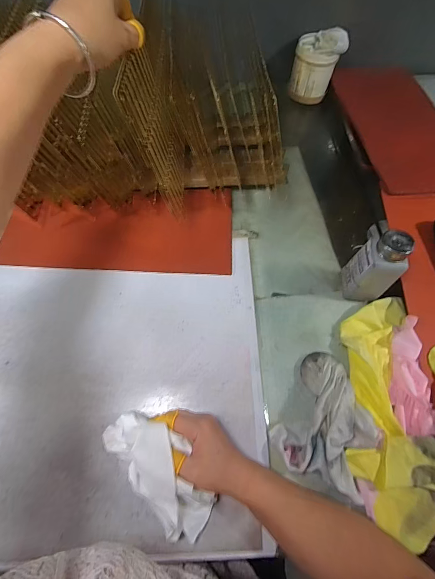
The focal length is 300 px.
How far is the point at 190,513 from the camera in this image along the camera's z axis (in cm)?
33.9

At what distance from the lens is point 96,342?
44.0cm

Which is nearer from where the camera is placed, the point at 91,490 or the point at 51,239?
the point at 91,490

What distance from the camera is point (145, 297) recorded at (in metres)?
0.475

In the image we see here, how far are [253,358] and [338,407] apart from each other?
0.126m

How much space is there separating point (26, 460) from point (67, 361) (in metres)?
0.123

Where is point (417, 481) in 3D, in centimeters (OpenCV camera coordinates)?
(23.5, 22.6, 35.6)

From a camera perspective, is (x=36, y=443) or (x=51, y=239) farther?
(x=51, y=239)

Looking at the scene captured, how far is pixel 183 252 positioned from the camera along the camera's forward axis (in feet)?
1.684

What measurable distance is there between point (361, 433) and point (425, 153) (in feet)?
1.873

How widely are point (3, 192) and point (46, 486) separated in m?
0.337

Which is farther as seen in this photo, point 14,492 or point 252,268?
point 252,268

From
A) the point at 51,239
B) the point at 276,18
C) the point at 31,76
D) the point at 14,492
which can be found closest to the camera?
the point at 31,76

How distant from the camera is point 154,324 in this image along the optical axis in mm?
453

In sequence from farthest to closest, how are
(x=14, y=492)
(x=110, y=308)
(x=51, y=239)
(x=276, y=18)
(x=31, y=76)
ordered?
(x=276, y=18) → (x=51, y=239) → (x=110, y=308) → (x=14, y=492) → (x=31, y=76)

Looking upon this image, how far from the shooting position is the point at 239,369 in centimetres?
42.8

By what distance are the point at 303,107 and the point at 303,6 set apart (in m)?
0.197

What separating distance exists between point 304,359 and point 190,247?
25.8cm

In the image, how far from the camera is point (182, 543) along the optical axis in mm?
336

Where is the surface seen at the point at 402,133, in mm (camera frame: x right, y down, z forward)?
(404, -340, 650)

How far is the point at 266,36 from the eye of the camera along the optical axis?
0.708 metres

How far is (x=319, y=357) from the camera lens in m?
0.434

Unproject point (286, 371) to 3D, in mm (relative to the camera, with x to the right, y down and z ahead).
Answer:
(100, 119, 436)
